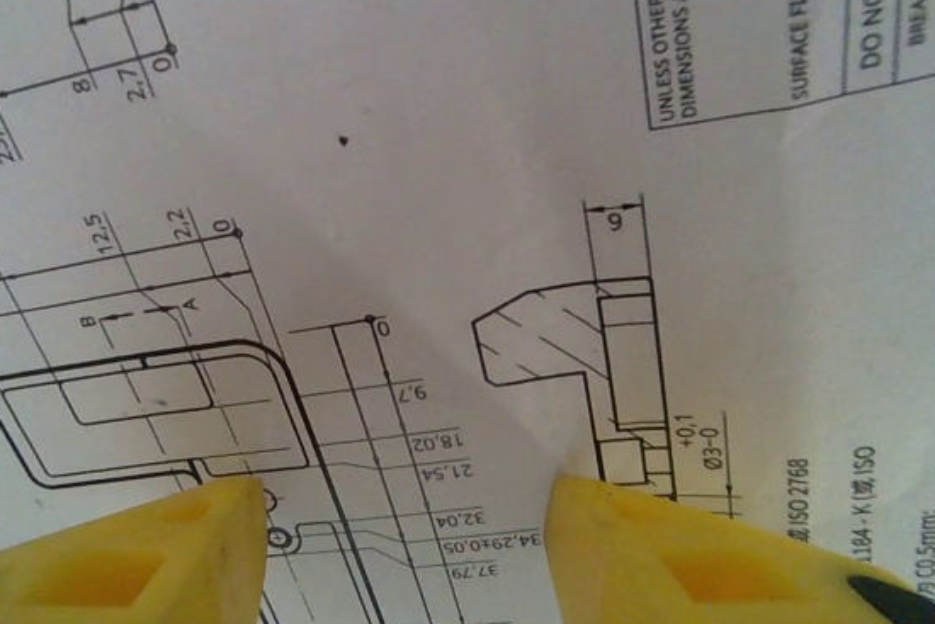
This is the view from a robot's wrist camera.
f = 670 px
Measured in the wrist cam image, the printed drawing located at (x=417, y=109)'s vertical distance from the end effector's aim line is 5.5 centimetres up.
